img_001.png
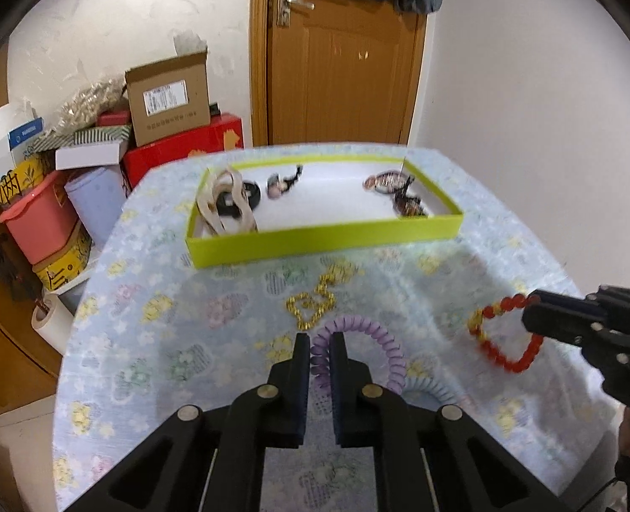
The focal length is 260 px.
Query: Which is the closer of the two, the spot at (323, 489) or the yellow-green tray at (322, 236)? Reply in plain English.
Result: The spot at (323, 489), I think.
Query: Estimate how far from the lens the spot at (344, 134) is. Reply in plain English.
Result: About 114.2 centimeters from the camera.
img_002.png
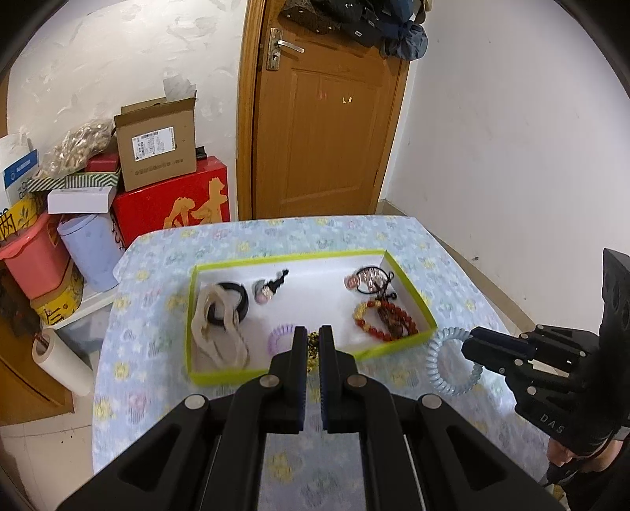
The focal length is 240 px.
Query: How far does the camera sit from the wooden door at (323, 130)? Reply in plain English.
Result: Roughly 96.3 centimeters from the viewpoint.
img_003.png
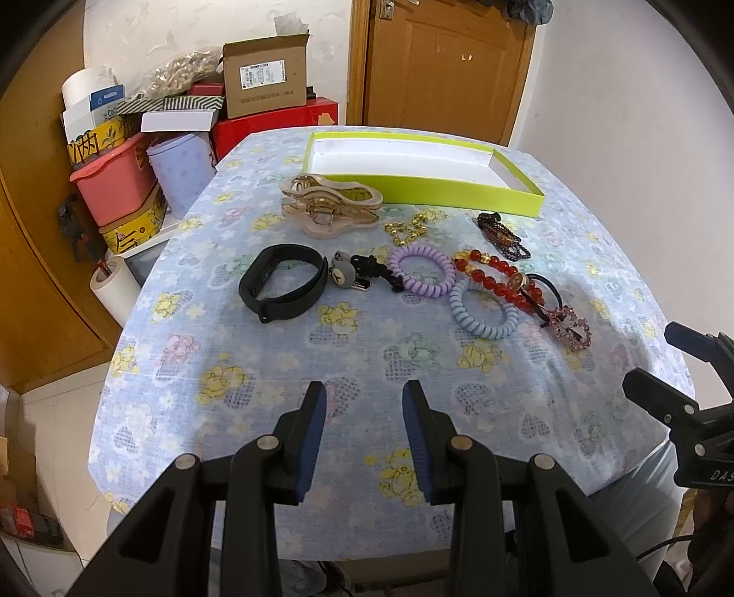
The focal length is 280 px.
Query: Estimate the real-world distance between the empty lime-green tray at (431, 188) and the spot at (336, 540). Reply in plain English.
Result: roughly 29.9 centimeters
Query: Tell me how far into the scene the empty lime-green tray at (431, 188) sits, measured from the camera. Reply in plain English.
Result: 26.4 centimeters or so.
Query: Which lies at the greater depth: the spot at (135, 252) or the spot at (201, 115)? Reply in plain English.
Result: The spot at (135, 252), by depth.
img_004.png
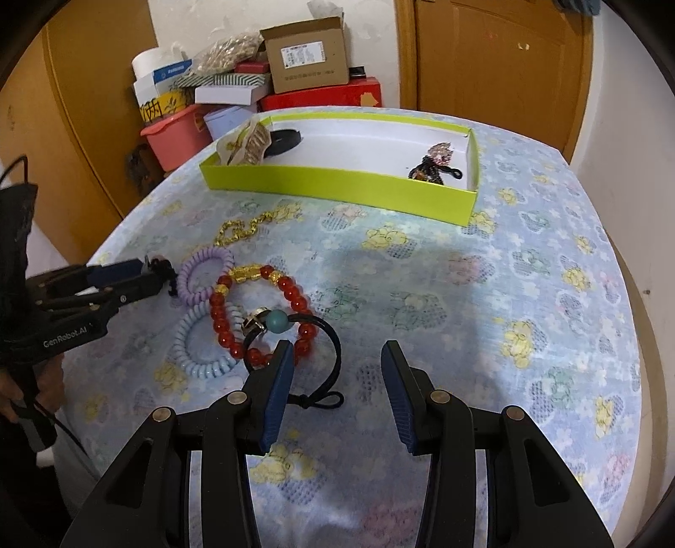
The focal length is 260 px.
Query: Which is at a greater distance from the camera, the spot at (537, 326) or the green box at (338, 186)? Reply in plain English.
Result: The green box at (338, 186) lies farther out.
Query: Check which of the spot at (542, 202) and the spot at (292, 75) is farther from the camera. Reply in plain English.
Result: Farther: the spot at (292, 75)
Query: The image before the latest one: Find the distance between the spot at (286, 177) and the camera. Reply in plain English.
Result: 30.3 centimeters or so.
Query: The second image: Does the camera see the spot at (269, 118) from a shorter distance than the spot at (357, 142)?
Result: yes
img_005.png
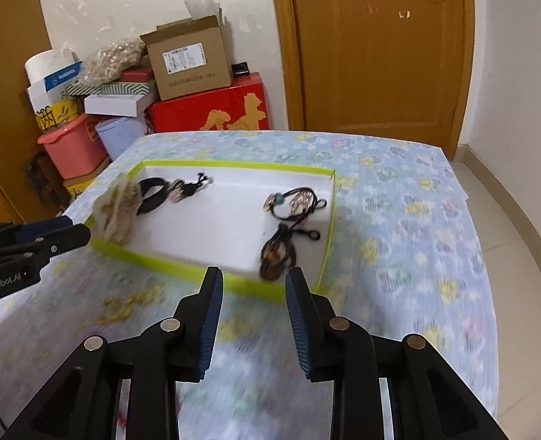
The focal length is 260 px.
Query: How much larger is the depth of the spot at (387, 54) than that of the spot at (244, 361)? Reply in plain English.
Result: Estimated 60.5 centimeters.
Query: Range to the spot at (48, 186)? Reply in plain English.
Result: 69.1 centimeters or so.
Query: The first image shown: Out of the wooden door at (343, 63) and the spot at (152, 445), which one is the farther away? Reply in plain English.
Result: The farther one is the wooden door at (343, 63).
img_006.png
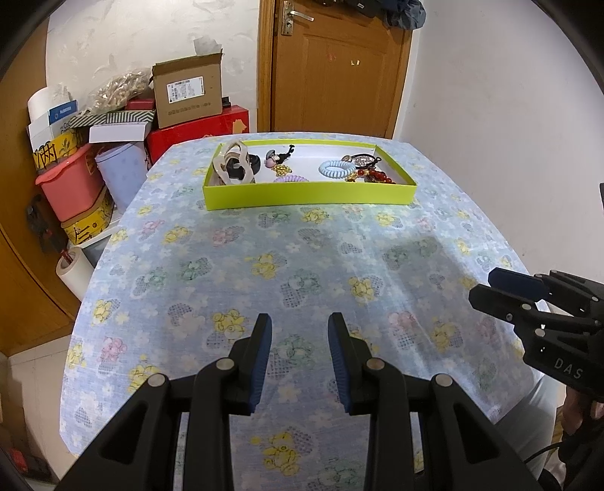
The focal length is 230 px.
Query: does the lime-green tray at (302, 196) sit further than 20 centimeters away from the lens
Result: yes
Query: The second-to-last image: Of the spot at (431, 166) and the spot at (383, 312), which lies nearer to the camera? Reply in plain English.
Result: The spot at (383, 312).
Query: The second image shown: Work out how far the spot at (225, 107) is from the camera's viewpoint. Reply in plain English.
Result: It's about 69.9 centimeters away.
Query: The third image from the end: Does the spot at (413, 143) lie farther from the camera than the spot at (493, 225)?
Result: yes
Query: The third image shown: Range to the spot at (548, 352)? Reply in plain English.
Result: It's roughly 17.4 centimeters from the lens.
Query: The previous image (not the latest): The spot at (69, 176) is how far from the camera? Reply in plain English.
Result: I'd say 75.9 centimeters.
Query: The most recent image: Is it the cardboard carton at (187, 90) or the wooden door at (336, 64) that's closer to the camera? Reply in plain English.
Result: Looks like the cardboard carton.
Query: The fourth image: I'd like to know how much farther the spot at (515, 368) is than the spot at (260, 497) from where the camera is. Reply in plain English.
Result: Depth difference is 2.3 centimeters.
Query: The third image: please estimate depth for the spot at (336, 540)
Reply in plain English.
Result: Roughly 10.2 centimeters from the viewpoint.
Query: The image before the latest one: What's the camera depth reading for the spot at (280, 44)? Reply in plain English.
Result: The spot at (280, 44) sits about 78.7 centimeters away.
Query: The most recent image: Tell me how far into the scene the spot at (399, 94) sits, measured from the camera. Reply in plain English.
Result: The depth is 108.9 centimeters.
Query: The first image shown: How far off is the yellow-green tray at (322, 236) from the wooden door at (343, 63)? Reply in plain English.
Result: They're about 105.0 centimeters apart.
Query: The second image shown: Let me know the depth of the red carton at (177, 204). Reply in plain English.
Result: Looks like 68.0 centimeters.
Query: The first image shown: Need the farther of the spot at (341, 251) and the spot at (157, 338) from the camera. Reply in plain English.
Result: The spot at (341, 251) is further.
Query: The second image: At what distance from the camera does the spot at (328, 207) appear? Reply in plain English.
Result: 130.6 centimeters.
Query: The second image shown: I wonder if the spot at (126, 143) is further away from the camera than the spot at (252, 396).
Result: yes
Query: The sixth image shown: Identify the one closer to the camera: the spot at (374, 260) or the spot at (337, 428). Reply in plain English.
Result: That's the spot at (337, 428).
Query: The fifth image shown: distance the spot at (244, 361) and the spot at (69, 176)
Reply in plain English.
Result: Around 98.4 centimeters, point to point.
